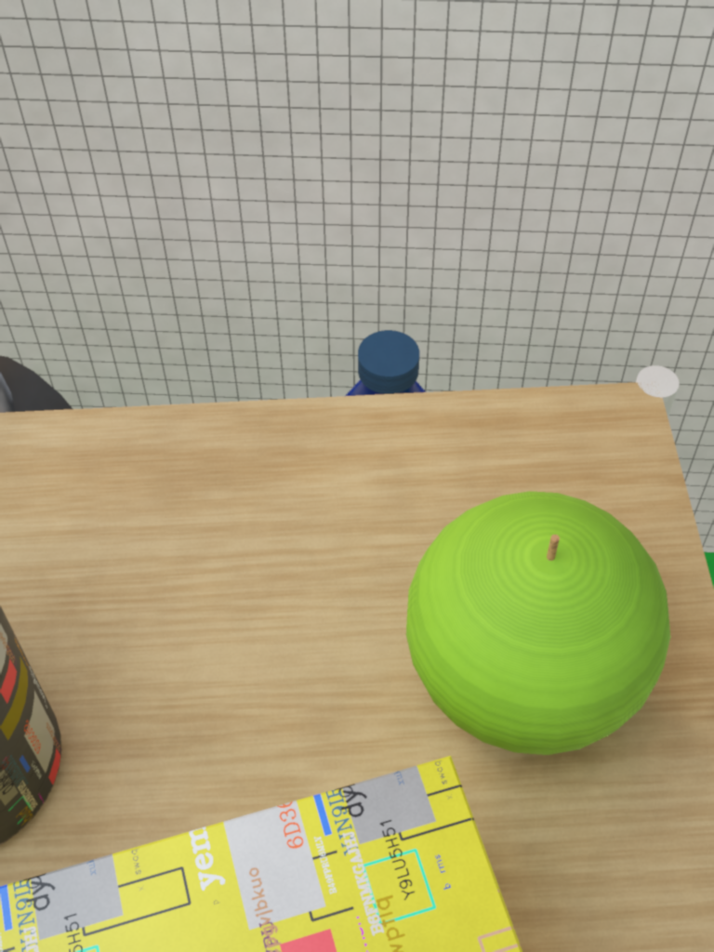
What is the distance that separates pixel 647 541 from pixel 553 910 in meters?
0.141

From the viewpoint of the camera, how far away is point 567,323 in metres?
1.065

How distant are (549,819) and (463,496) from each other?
127 millimetres

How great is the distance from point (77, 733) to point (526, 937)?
0.519 feet

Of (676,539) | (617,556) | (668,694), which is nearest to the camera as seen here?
(617,556)

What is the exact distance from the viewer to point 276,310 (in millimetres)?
1073

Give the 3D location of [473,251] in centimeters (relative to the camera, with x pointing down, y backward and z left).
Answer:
(-18.8, -100.2, -9.8)

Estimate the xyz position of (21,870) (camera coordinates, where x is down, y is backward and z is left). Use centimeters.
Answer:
(12.2, -37.1, 10.4)

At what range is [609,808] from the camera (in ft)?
1.252

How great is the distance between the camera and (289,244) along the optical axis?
1008mm

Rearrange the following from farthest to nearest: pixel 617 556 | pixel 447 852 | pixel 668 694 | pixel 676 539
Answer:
pixel 676 539
pixel 668 694
pixel 617 556
pixel 447 852

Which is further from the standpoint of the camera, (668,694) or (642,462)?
(642,462)

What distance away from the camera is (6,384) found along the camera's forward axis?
1.983 ft

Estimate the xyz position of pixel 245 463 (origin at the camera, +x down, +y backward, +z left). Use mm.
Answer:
(-5, -463, 43)

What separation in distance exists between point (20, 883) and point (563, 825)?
16.9 centimetres

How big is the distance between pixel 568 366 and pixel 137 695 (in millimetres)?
776

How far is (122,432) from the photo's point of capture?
1.550ft

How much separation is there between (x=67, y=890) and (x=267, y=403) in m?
0.227

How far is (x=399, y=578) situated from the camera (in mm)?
432

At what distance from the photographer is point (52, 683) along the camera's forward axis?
1.341ft

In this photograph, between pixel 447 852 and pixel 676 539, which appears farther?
pixel 676 539

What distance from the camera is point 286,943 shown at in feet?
0.961
